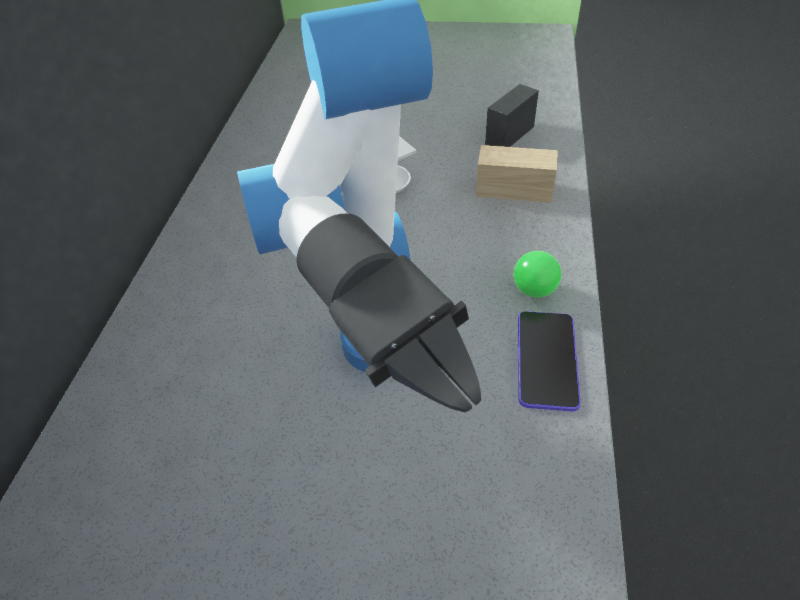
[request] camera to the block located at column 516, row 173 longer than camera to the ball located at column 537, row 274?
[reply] yes
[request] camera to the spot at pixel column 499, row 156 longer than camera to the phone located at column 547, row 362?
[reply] yes
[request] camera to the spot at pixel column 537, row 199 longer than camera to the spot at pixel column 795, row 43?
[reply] no
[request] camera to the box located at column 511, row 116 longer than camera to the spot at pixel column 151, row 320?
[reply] yes
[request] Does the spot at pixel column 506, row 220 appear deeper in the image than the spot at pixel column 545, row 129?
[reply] no
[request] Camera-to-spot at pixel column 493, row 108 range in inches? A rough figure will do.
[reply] Approximately 43 in.
